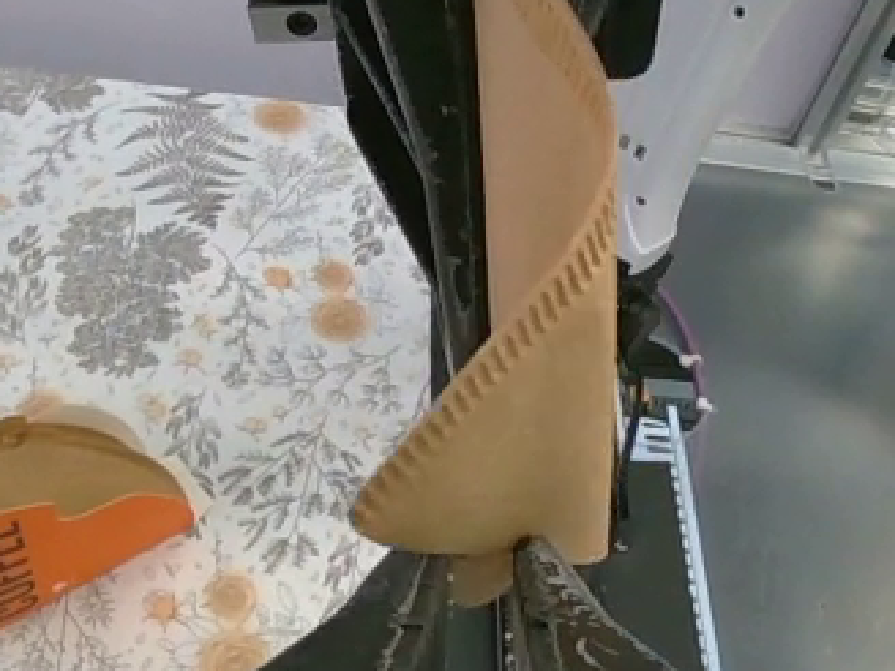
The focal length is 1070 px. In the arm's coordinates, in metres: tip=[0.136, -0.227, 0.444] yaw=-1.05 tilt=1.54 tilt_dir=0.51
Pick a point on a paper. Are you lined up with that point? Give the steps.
Paper: at (506, 465)
Where the gripper would land if lowered straight down: (476, 559)
Offset right in the picture ~ 0.002 m
Offset up in the picture ~ 0.007 m
Picture right, in the arm's axes = (cos(yaw), sin(yaw)) = (cos(-1.05), sin(-1.05)) = (0.498, -0.867)
Picture up, in the arm's axes = (-sin(yaw), cos(yaw)) = (0.867, 0.498)
Move = offset right * picture right + offset up * picture up = 0.002 * (0.498, -0.867) + 0.007 * (0.867, 0.498) = (0.007, 0.002) m
New position = tip + move = (0.136, -0.227) + (0.007, 0.002) = (0.143, -0.225) m
Length of the move = sqrt(0.007**2 + 0.002**2) = 0.007 m
Lined up (within 0.02 m)? 0.007 < 0.02, so yes
